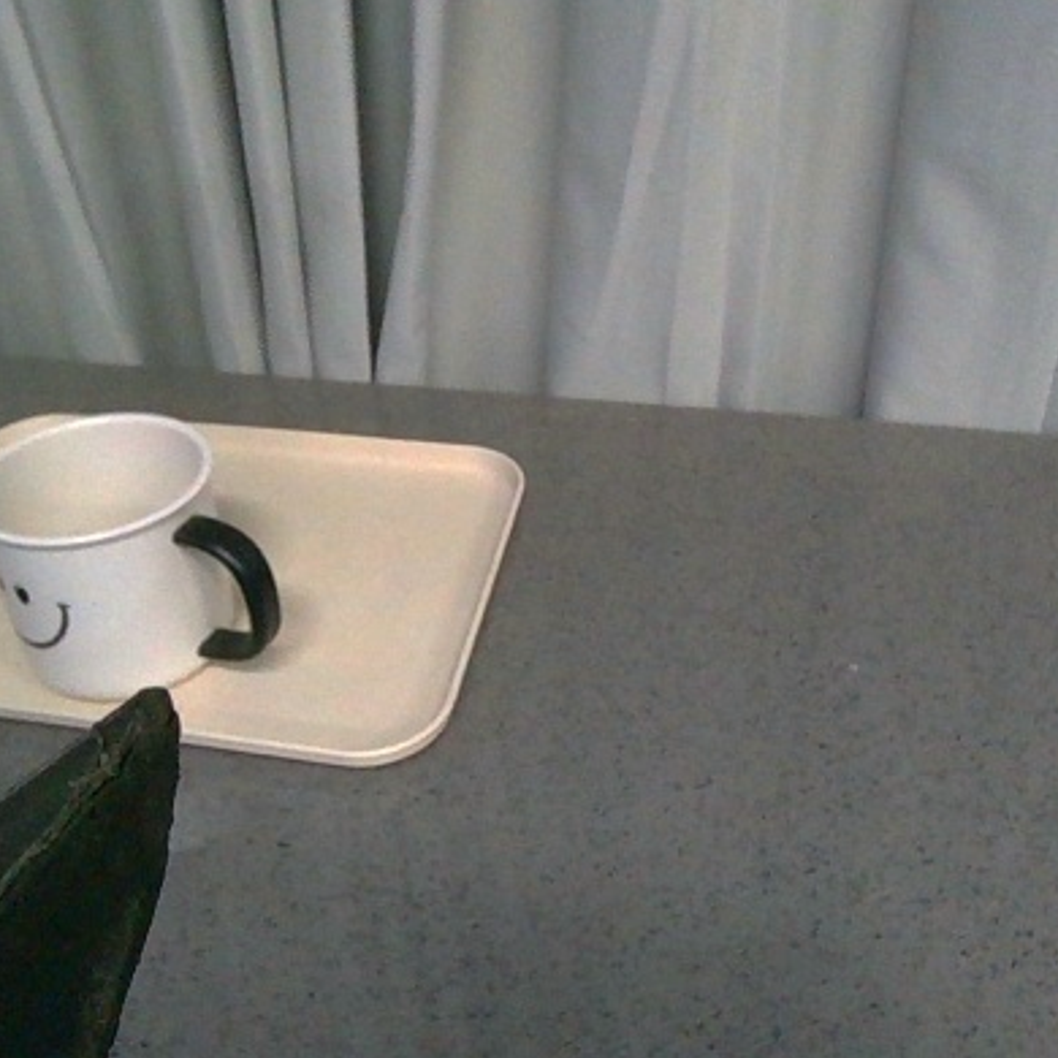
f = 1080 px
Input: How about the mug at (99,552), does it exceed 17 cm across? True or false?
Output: False
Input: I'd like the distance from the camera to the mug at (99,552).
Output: About 39.7 cm
